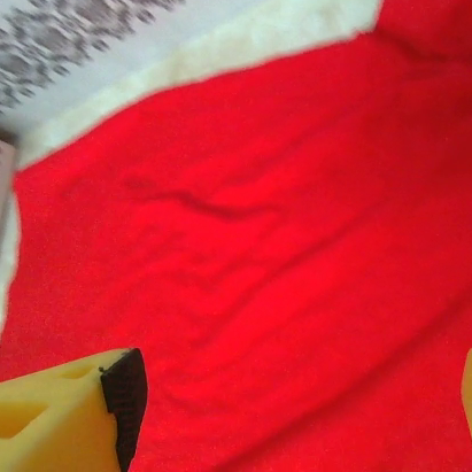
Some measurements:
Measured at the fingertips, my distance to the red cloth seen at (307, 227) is 6.6 inches.
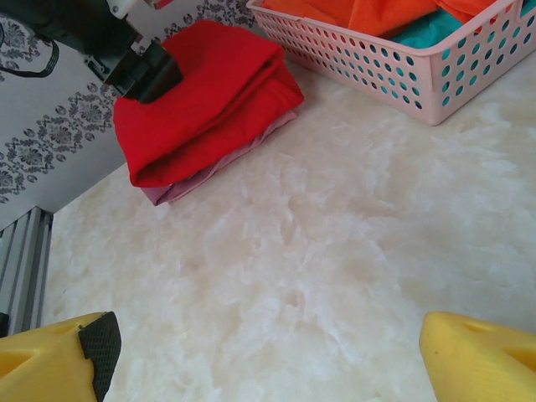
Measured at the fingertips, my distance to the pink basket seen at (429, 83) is 9.5 inches.
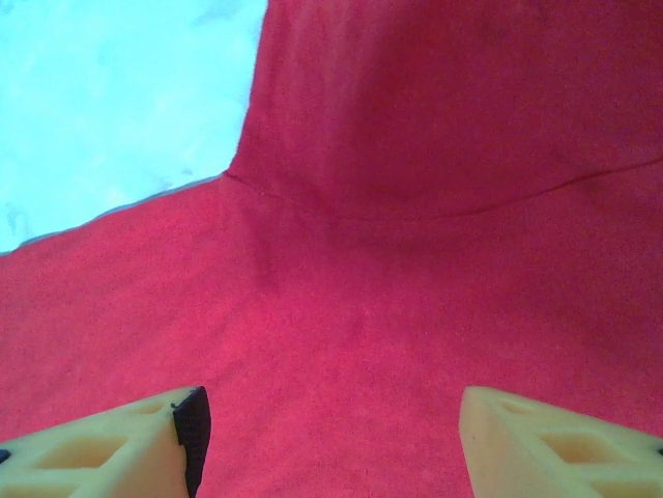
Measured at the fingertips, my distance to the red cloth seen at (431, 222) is 2.6 inches.
